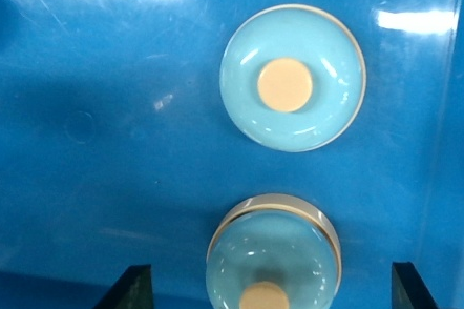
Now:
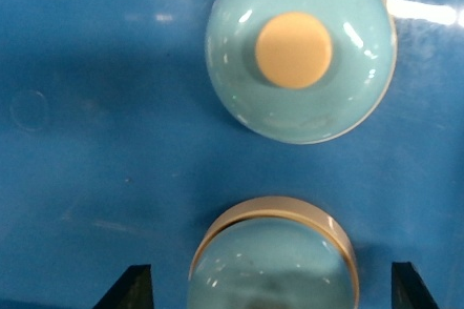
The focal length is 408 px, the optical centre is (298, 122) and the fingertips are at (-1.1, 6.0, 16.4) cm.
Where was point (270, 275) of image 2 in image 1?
[270, 253]
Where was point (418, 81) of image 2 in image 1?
[385, 101]
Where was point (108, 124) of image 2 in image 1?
[142, 137]
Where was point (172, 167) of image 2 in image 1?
[193, 171]
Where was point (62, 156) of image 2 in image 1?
[104, 163]
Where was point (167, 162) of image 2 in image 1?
[189, 167]
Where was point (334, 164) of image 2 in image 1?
[320, 167]
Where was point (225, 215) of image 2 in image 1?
[235, 209]
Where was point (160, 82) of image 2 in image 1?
[183, 103]
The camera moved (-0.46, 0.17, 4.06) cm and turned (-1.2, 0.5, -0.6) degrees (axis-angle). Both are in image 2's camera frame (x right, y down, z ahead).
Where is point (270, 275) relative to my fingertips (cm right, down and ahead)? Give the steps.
Match in image 1: (270, 253)
Lens distortion: small
With the camera's turn undone = (270, 253) rotated by (1.2, -0.5, 0.6) degrees = (265, 243)
Parallax in y = 243 - 275 = -32 px
Pixels from centre = 243 - 122 = 121 px
Depth = (focal length · move down - pixels from centre · move ahead) / parallax = (408 · 0.17 - 121 · 4.06) / (-32) = (69.36 - 491.26) / (-32) = -421.9 / (-32) = 13.2 cm
Right of the camera = (x - centre x) · depth / focal length = (270 - 298) · 13.2 / 408 = -0.9 cm
Down from the camera = (y - centre y) · depth / focal length = (275 - 122) · 13.2 / 408 = 5.0 cm
Offset = (right, down, depth) - fingertips = (-0.9, 5.0, 13.2) - (-1.1, 6.0, 16.4) = (0.2, -1.0, -3.2) cm
If I closed now, would that point be between the fingertips? maybe
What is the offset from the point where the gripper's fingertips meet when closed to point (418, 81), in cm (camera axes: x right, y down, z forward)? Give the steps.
Match in image 1: (385, 101)
Lens distortion: small
With the camera's turn undone = (385, 101) rotated by (1.2, -0.5, 0.6) degrees = (382, 93)
Parallax in x = 382 - 418 = -36 px
Pixels from centre = 382 - 298 = 84 px
Depth = (focal length · move right - pixels from centre · move ahead) / parallax = (408 · (-0.46) - 84 · 4.06) / (-36) = (-187.68 - 341.04) / (-36) = -528.72 / (-36) = 14.7 cm
Right of the camera = (x - centre x) · depth / focal length = (418 - 298) · 14.7 / 408 = 4.3 cm
Down from the camera = (y - centre y) · depth / focal length = (81 - 122) · 14.7 / 408 = -1.5 cm
Offset = (right, down, depth) - fingertips = (4.3, -1.5, 14.7) - (-1.1, 6.0, 16.4) = (5.4, -7.5, -1.7) cm
If I closed now, would that point be between the fingertips? no
